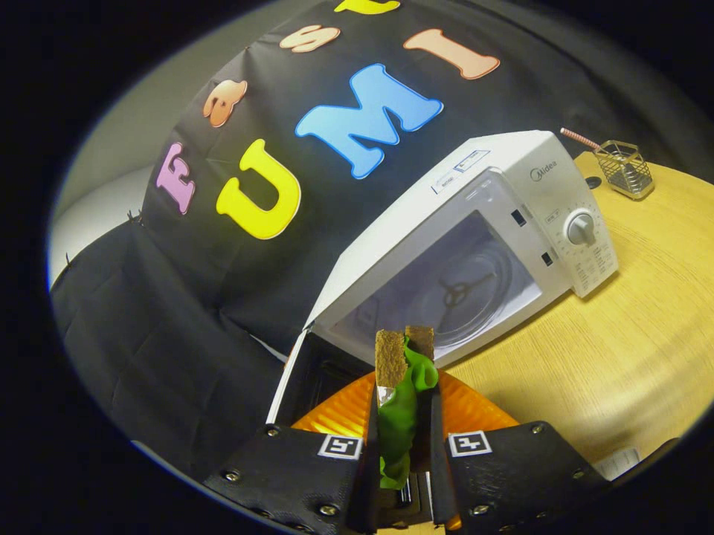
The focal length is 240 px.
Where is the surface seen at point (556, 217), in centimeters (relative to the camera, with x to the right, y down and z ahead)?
(18.5, -5.9, 16.9)

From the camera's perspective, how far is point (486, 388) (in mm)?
259

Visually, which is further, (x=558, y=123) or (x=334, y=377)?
(x=558, y=123)

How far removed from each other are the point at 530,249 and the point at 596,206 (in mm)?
97

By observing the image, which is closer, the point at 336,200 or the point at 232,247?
the point at 336,200

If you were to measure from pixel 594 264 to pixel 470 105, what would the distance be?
0.561 metres

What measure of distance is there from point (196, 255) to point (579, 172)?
44.53 inches

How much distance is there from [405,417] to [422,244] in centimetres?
17.6

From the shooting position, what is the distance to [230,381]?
2.459ft

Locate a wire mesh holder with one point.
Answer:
(625, 169)

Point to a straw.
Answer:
(578,137)

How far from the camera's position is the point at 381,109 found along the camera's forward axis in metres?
0.512

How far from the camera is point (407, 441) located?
0.078 metres

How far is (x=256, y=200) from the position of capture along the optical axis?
714mm

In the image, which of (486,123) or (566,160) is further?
(486,123)

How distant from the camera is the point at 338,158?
60.7cm

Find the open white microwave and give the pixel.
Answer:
(474, 245)

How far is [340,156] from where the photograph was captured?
1.975ft

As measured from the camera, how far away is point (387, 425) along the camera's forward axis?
8.4cm

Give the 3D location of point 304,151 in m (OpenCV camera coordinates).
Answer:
(-0.165, -0.376, 0.613)
